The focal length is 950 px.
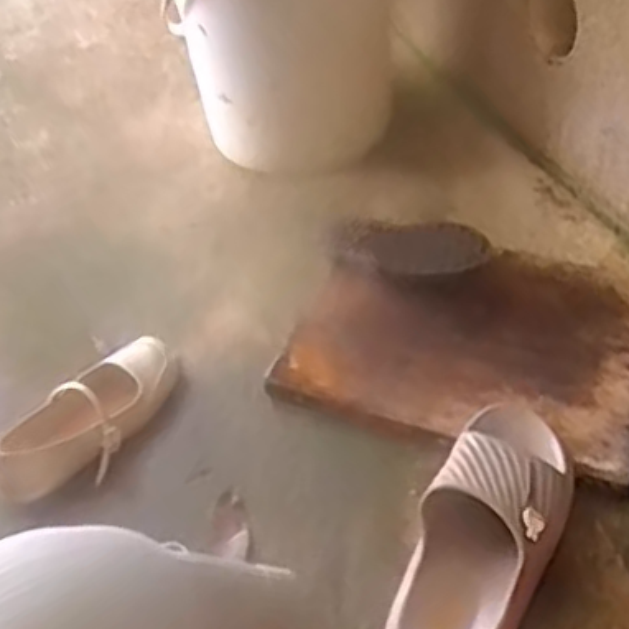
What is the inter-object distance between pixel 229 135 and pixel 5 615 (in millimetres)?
949

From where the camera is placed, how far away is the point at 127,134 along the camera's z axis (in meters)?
1.324

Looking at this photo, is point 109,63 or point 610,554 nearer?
point 610,554

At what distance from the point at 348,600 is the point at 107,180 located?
665mm

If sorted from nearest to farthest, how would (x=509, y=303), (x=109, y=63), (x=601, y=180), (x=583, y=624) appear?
(x=583, y=624)
(x=509, y=303)
(x=601, y=180)
(x=109, y=63)

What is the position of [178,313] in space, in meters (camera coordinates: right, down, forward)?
(-0.153, -0.002, 1.087)

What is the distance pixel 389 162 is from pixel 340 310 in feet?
0.863

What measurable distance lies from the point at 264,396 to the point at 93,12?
85.9 cm

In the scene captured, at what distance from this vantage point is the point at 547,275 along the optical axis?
103.9 cm

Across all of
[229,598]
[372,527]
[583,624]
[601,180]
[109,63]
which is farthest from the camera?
[109,63]

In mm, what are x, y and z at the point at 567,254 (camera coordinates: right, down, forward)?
(302, -71, 1113)

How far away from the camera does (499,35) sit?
4.049 feet

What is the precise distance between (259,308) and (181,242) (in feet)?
0.529

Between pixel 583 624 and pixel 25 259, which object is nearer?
pixel 583 624

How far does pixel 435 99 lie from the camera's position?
4.255ft

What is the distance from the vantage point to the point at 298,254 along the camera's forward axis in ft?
3.767

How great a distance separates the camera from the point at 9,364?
104.0 cm

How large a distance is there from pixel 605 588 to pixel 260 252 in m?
0.561

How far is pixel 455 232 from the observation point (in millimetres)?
1034

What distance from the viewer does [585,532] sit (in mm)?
847

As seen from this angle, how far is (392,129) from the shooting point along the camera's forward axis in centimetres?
123.3

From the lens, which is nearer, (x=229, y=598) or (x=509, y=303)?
(x=229, y=598)

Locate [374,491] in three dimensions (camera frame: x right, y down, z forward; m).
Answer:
(0.056, 0.164, 0.893)
